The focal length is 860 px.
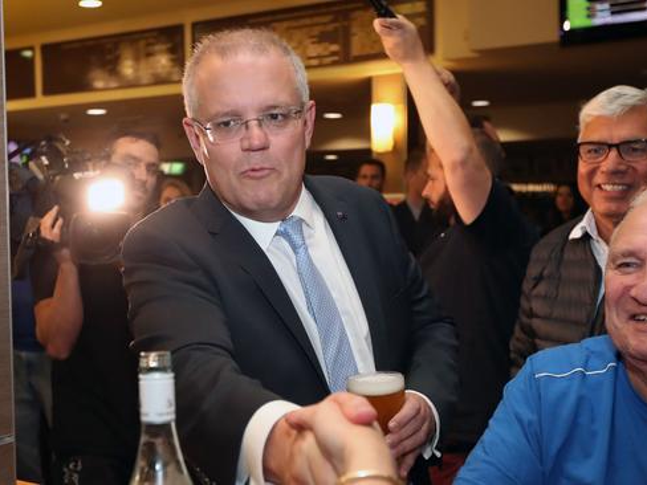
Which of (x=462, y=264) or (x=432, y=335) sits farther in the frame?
(x=462, y=264)

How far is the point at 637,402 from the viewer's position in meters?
1.61

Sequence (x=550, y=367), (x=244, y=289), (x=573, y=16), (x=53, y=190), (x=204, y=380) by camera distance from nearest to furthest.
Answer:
(x=204, y=380)
(x=244, y=289)
(x=550, y=367)
(x=53, y=190)
(x=573, y=16)

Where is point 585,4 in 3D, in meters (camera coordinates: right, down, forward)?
(1.45, -1.32, 4.78)

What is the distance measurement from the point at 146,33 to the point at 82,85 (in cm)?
90

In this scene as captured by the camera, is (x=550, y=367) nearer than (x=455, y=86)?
Yes

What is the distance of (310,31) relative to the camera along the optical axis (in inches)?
271

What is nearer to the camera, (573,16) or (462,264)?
(462,264)

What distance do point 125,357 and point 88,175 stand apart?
0.55 metres

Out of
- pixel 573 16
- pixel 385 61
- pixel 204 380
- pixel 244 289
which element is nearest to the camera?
pixel 204 380

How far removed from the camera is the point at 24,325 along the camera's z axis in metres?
3.37

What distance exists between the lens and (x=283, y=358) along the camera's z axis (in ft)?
4.61

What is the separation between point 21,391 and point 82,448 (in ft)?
3.52

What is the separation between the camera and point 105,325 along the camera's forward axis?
2.48 metres

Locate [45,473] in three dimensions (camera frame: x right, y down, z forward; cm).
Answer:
(-96, 80, 300)

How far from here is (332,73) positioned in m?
6.95

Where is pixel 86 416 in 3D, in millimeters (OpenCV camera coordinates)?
(-660, 486, 2407)

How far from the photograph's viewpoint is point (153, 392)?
0.77 m

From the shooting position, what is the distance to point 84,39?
7.93 meters

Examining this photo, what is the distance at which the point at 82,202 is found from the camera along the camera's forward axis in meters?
2.43

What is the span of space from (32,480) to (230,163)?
7.87 feet

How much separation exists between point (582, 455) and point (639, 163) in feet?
3.52

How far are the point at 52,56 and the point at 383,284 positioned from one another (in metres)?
7.30
